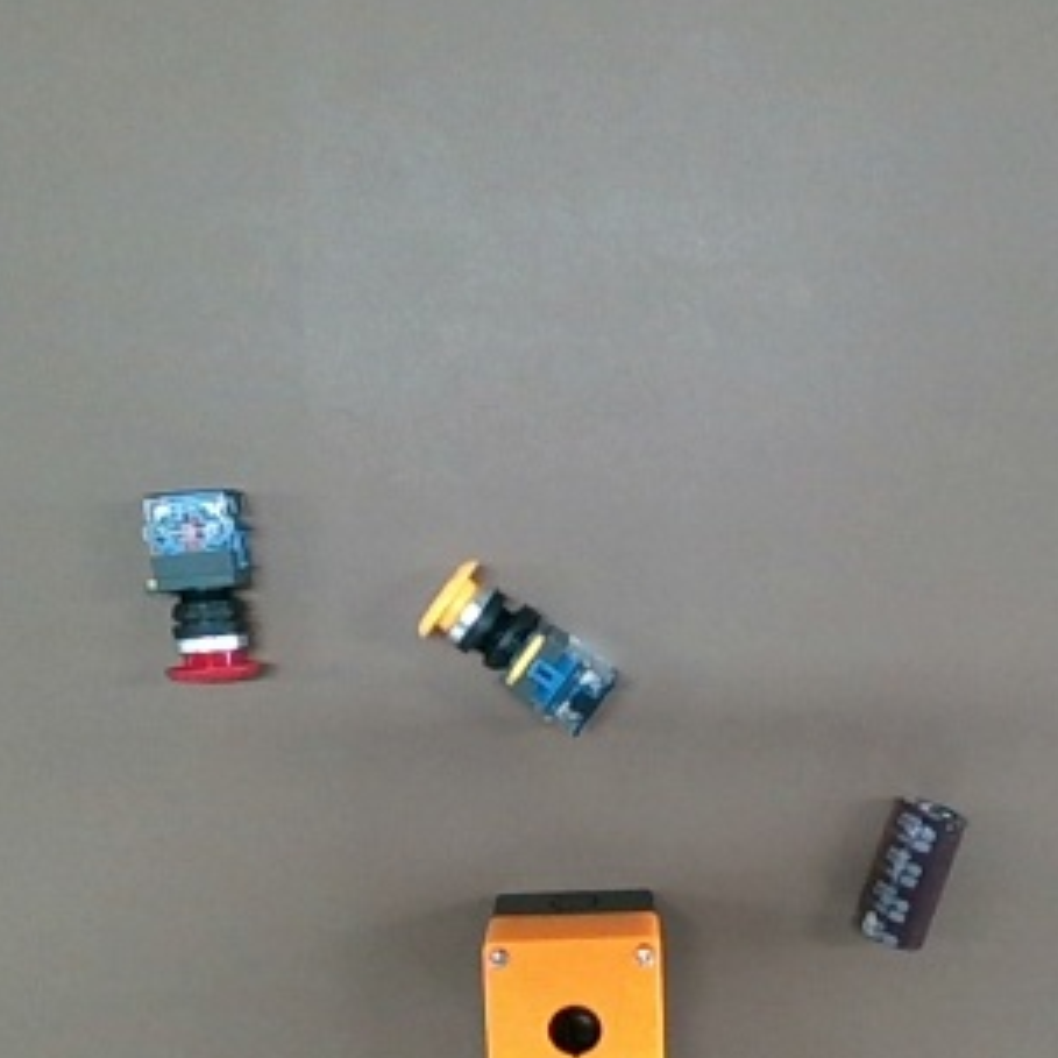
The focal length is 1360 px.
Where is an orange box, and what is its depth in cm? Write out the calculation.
Location: (574, 961)
Edge pixels: (483, 1009), (661, 1002)
Apparent size = √((661 − 483)² + (1009 − 1002)²) = 178 px
Real size ≈ 7.2 cm
Depth = focal length × real size / apparent size = 1360 × 7.2 / 178 = 55.0 cm
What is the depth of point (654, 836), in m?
0.60
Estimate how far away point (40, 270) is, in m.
0.55
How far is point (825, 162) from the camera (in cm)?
54.9
